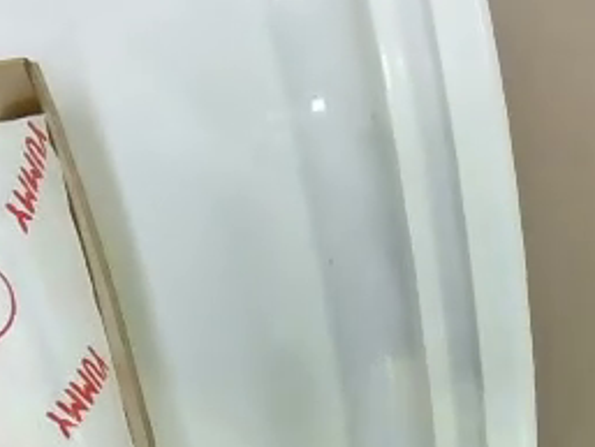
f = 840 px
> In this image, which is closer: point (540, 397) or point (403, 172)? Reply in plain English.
Closer: point (403, 172)
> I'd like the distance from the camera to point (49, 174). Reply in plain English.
0.152 m, roughly.
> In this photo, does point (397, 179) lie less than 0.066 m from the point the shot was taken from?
no
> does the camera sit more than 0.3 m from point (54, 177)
no
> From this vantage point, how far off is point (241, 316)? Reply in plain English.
Roughly 0.160 m.
